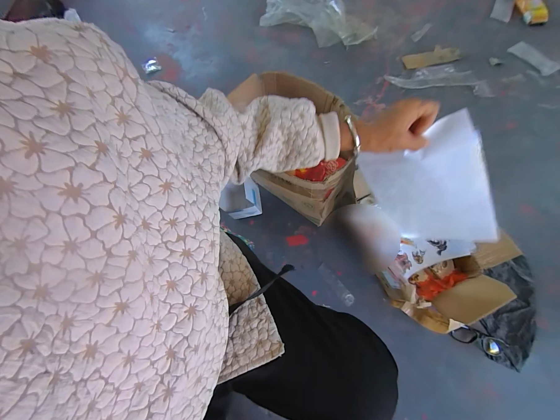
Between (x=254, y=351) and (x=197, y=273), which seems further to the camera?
(x=254, y=351)

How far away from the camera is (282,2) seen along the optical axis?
106.8 centimetres

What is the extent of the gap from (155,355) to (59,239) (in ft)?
0.36

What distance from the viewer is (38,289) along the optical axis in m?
0.13

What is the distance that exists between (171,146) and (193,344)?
6.40 inches

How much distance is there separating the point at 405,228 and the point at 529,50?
4.106ft

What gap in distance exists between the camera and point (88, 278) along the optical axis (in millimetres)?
151

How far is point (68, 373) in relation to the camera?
0.14m

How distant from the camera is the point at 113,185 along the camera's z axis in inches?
5.81

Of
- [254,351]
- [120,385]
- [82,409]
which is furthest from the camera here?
[254,351]

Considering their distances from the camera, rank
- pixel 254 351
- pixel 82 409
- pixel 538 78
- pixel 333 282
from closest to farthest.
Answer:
pixel 82 409 → pixel 254 351 → pixel 333 282 → pixel 538 78

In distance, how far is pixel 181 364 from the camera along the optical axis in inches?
7.70

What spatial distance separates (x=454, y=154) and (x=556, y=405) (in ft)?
2.43

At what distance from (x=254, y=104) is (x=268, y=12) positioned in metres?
1.07

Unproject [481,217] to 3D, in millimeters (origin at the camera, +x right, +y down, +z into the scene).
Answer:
(335, 13, 406)

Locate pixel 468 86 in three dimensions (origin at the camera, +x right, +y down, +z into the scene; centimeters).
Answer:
(75.6, -49.7, 97.9)

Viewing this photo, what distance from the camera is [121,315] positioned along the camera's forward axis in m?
0.17

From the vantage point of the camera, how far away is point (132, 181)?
0.572 feet

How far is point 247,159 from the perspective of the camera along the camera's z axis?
1.080 feet

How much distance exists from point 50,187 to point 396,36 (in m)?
1.44

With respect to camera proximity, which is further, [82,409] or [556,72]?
[556,72]

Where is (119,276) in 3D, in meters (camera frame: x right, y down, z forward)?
(-0.104, 0.043, 0.158)

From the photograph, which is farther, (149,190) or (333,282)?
(333,282)
